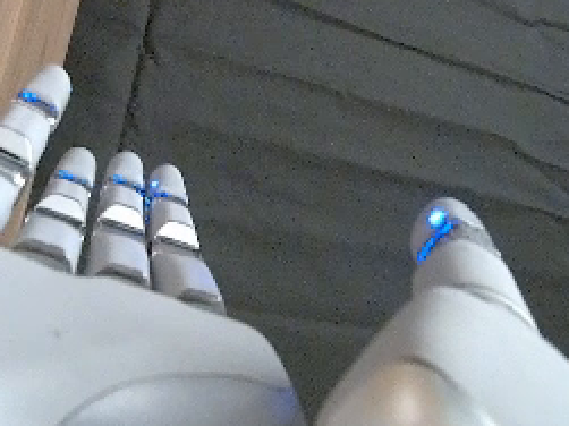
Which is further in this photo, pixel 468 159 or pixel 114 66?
pixel 468 159

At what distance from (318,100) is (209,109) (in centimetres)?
15.3

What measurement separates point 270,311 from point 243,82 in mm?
282

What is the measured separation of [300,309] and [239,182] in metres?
0.181

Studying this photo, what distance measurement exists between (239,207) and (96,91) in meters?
0.224

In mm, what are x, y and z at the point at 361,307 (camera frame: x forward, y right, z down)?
(734, 100, 116)

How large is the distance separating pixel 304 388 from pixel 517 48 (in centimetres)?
55.5

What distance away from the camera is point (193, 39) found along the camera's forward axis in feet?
1.997

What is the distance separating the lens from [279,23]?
25.68 inches

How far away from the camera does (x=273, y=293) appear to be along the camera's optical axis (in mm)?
683

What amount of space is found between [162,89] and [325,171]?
0.243 meters

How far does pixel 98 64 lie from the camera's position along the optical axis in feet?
1.841

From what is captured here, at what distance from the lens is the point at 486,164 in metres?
0.785

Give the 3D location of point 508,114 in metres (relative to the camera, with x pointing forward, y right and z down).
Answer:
(0.790, 0.327, -0.140)

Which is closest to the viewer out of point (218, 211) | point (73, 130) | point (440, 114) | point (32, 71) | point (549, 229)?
point (32, 71)

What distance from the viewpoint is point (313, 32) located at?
0.672 meters

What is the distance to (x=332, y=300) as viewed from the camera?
0.716m

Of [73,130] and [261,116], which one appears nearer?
[73,130]

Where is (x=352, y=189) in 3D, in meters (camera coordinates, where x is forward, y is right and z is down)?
(0.712, 0.088, -0.033)

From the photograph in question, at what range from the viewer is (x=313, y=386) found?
72.0cm

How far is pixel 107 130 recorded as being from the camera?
1.879 ft

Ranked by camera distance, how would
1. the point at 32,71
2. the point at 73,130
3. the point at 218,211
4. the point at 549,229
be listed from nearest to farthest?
the point at 32,71 → the point at 73,130 → the point at 218,211 → the point at 549,229

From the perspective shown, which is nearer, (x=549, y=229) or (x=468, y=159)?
(x=468, y=159)
